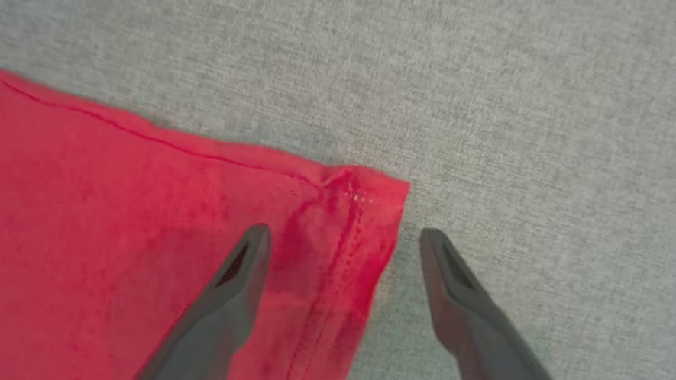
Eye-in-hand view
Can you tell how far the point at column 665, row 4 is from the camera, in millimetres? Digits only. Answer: 128
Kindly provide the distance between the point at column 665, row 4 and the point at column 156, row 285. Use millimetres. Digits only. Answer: 191
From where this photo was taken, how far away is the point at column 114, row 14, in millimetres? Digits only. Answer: 107
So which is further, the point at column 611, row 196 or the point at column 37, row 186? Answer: point at column 611, row 196
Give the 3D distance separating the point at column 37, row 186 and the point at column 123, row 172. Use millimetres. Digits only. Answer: 25
